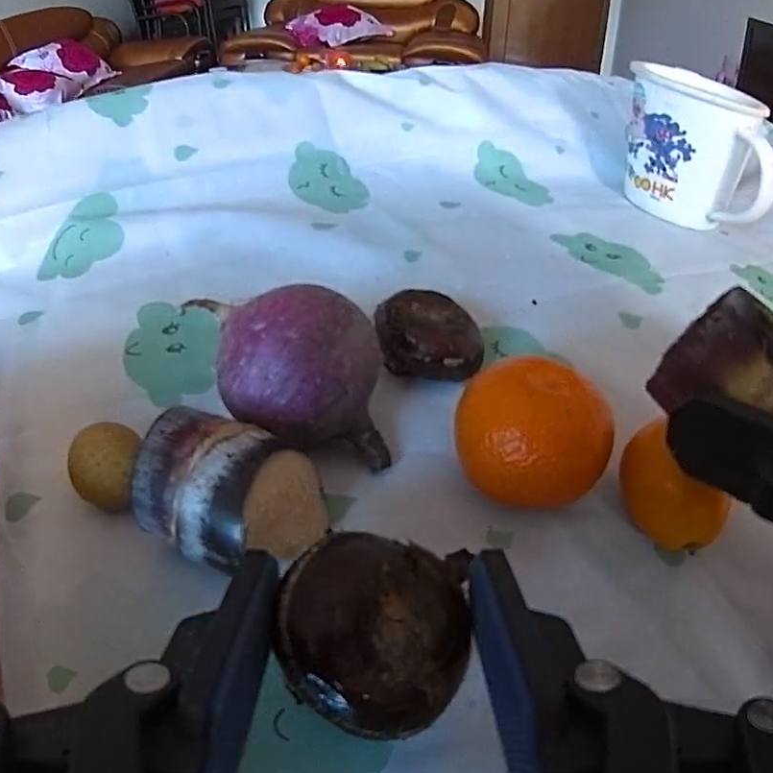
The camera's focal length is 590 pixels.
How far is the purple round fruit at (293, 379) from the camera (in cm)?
16.8
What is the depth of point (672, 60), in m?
2.576
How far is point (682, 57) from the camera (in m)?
2.452
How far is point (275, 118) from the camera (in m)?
0.330
